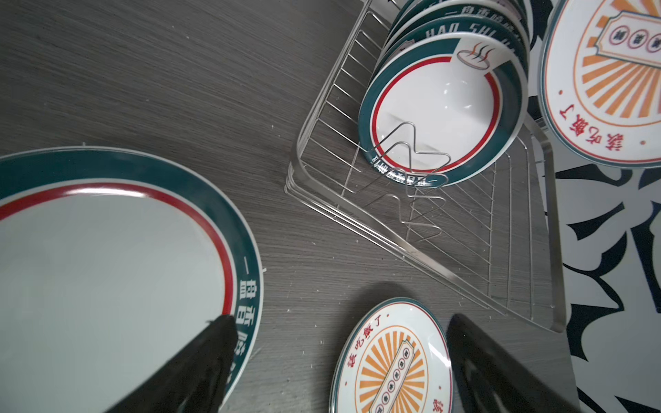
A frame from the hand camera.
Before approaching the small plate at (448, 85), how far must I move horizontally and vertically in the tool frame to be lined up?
right: 12.2 centimetres, then up: 7.7 centimetres
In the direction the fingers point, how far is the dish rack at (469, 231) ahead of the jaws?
29.2 centimetres
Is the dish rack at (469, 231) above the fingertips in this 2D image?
yes
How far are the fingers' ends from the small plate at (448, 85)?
25.8 centimetres
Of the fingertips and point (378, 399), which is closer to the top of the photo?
the fingertips
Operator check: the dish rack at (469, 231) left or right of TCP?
right
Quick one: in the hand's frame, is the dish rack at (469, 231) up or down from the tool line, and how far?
down: 15.6 centimetres
